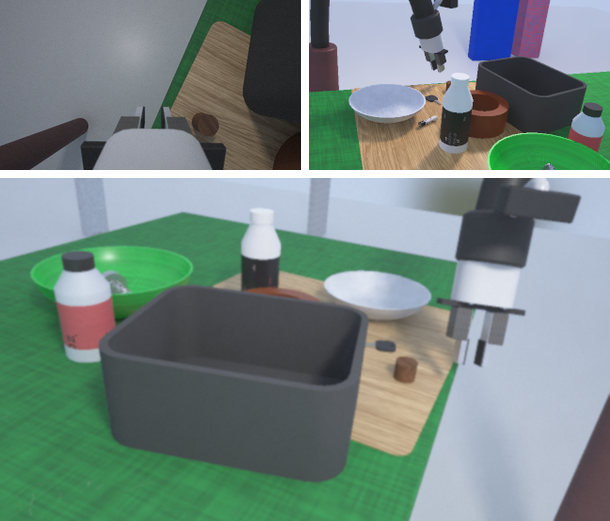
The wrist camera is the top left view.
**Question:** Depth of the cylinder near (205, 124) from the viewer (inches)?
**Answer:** 6.5 in

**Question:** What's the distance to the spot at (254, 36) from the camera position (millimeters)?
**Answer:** 187 mm

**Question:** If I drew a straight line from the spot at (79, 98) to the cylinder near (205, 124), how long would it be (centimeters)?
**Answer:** 77.7 cm

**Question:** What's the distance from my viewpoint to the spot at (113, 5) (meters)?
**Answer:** 0.849 m

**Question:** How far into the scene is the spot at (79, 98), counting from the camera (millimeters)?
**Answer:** 804 mm

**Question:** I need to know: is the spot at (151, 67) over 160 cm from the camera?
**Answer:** no

